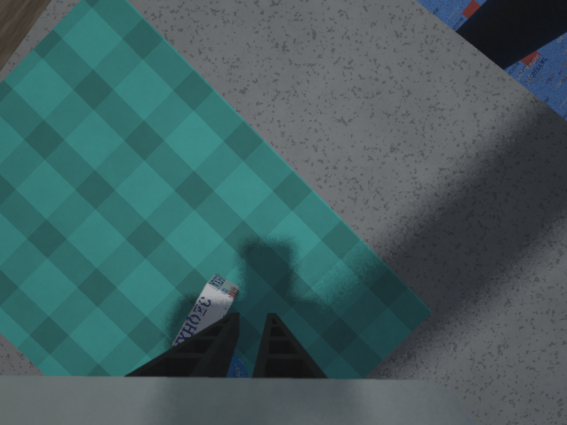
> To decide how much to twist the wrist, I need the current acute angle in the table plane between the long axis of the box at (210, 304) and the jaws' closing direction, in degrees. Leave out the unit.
61
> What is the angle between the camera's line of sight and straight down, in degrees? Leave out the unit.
2
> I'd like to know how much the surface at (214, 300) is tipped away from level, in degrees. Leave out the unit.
0
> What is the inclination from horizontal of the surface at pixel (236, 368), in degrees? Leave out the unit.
88
